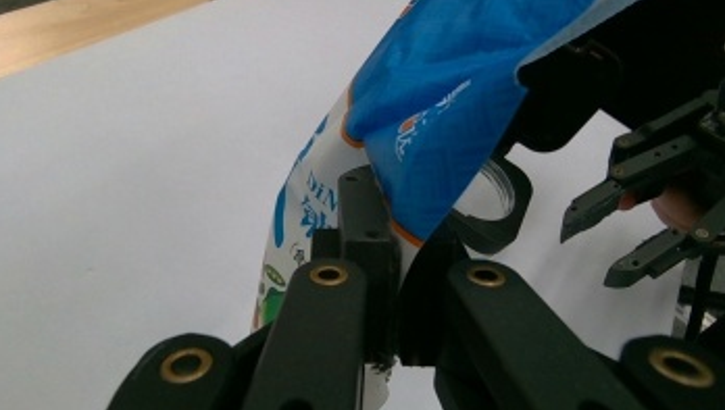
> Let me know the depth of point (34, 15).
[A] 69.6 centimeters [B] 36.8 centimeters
B
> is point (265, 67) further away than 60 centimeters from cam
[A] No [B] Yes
A
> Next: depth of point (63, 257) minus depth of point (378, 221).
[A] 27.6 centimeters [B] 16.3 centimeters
B
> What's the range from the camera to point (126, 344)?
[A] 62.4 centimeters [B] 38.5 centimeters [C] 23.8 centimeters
C
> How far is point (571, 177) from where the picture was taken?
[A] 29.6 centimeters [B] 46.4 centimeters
B
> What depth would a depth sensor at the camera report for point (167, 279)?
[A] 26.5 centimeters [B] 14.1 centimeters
A
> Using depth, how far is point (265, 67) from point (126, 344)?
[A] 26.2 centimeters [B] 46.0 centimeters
A
